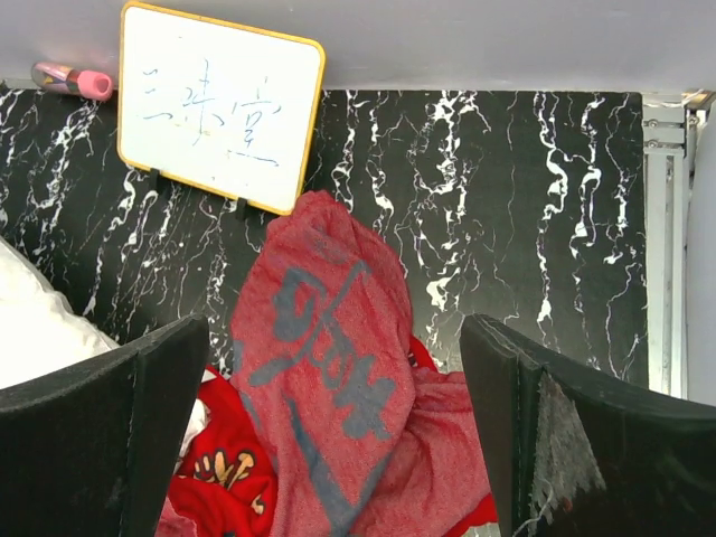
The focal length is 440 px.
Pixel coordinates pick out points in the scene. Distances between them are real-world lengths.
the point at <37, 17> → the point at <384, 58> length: 19.9in
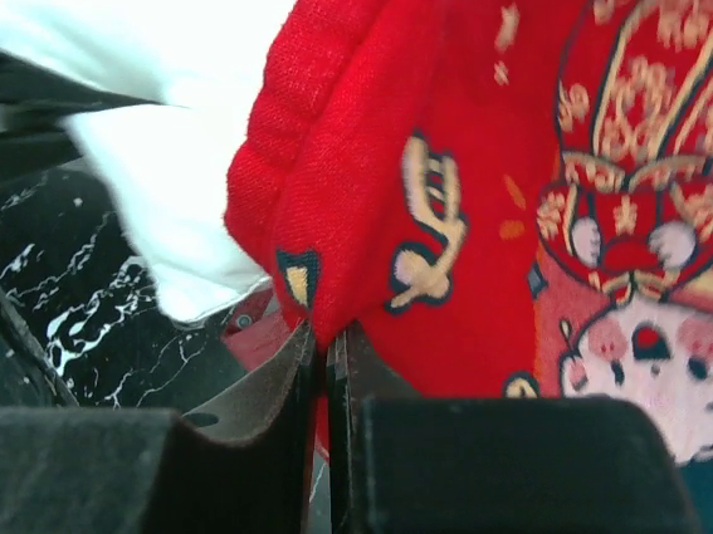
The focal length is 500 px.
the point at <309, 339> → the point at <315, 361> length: 0.3in
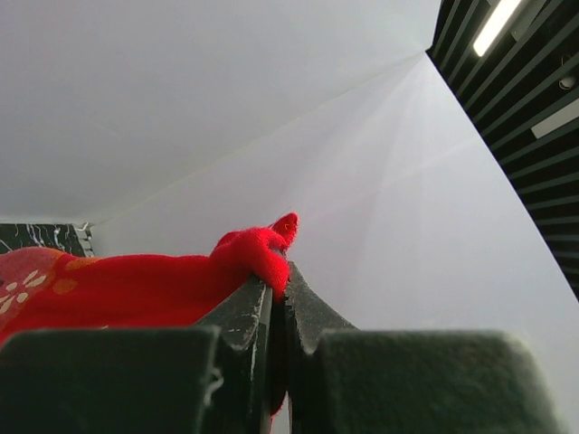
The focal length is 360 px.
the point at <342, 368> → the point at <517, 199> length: 33.7in
